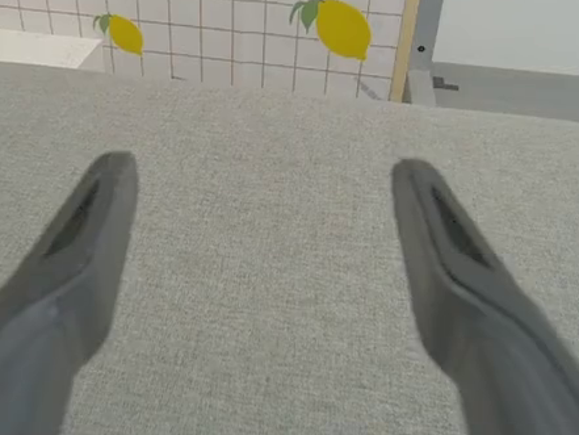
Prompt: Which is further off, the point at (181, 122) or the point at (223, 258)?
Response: the point at (181, 122)

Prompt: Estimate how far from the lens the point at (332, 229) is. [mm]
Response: 338 mm

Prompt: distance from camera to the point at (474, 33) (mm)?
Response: 1066 mm

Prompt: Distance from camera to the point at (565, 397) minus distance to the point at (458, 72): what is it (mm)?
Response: -1043 mm

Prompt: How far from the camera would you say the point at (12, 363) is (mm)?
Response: 74 mm

